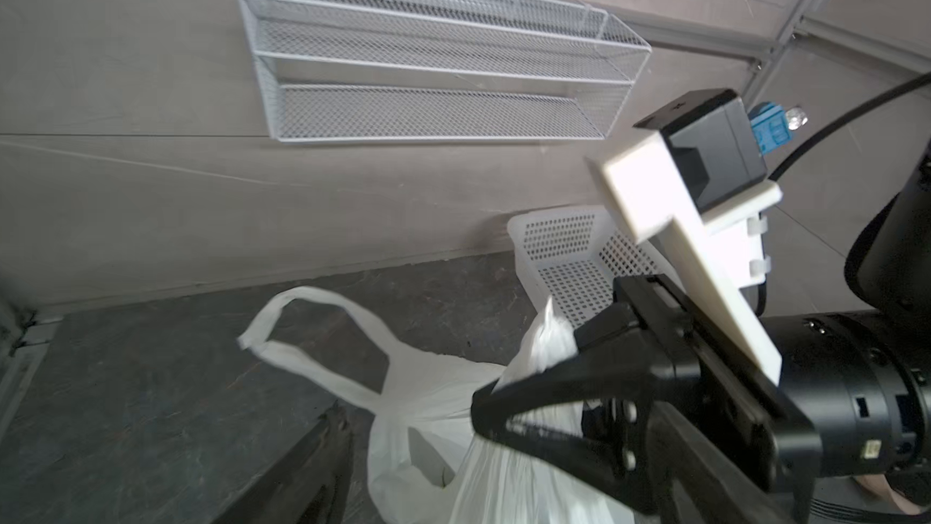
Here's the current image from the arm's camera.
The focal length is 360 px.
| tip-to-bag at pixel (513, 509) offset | 0.5 cm to the right, then 7.3 cm down, then 1.9 cm forward |
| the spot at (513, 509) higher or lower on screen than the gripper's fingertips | lower |
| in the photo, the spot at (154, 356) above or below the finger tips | above |
